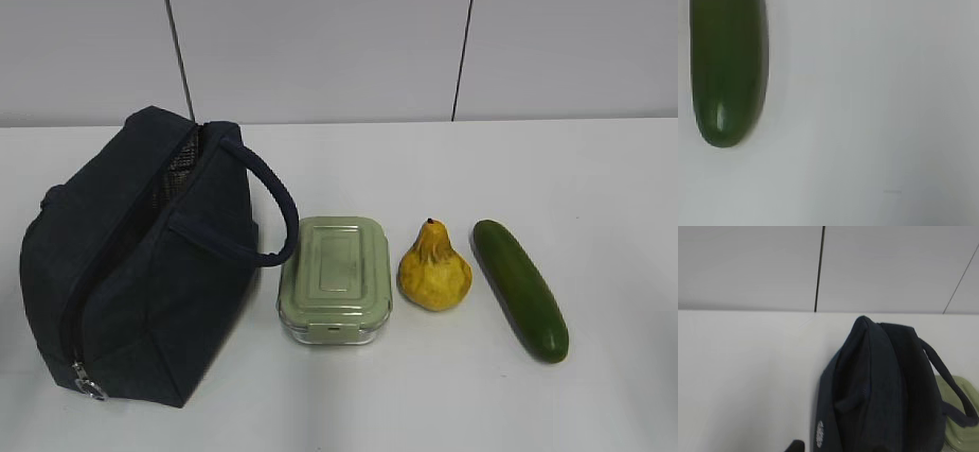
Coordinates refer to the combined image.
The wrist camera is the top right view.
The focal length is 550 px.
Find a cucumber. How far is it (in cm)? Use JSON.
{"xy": [728, 25], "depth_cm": 35.0}
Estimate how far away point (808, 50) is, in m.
0.383
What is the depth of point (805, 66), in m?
0.379
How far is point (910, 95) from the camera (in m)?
0.363
